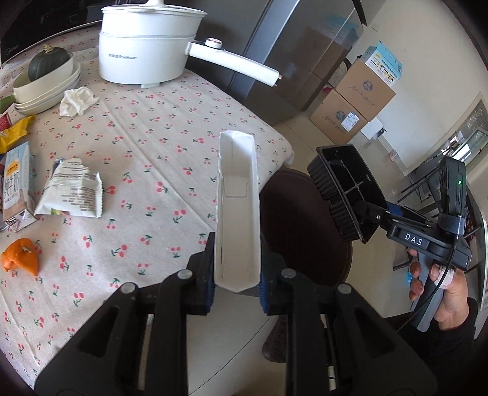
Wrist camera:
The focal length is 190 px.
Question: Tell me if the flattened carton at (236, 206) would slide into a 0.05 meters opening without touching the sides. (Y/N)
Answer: Y

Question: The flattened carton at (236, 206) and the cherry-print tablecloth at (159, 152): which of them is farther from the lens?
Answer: cherry-print tablecloth

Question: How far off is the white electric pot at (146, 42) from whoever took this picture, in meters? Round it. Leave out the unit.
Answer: 0.22

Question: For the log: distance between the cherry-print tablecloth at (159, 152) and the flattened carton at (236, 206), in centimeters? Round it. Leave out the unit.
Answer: 18

